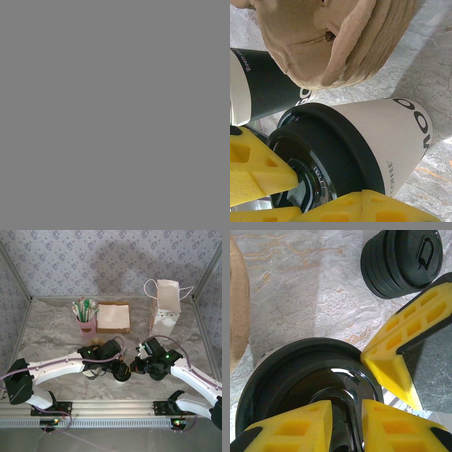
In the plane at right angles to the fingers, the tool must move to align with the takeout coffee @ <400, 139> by 0.025 m right and 0.009 m up.
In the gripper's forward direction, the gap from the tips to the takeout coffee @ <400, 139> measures 0.040 m.
